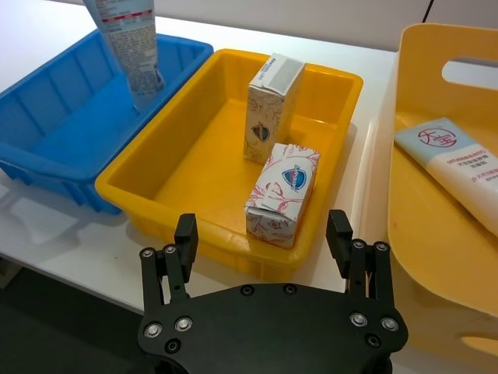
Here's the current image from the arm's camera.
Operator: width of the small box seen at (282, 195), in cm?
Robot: I'd put it at 3 cm.
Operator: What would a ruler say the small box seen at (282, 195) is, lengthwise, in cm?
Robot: 7 cm.
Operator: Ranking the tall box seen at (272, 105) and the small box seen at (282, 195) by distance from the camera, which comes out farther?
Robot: The tall box, it's more distant.
